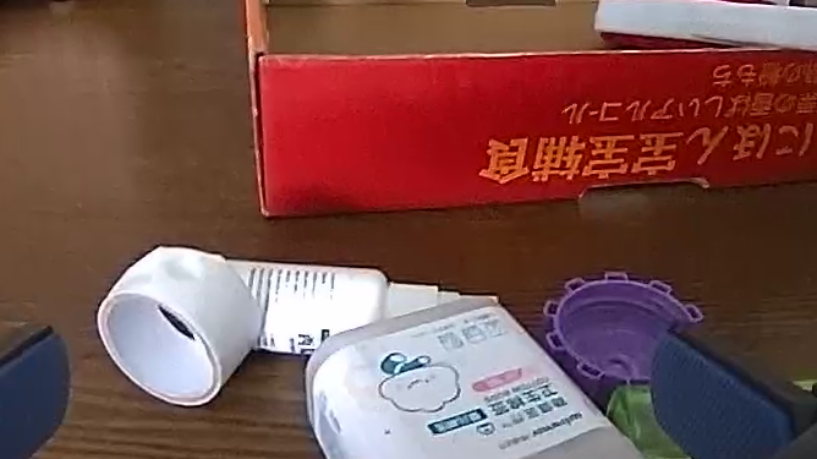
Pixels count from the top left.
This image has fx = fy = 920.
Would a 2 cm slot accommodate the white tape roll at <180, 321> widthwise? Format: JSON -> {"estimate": false}
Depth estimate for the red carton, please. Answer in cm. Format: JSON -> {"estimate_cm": 33.1}
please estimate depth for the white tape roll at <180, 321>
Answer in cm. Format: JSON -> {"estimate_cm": 26.7}
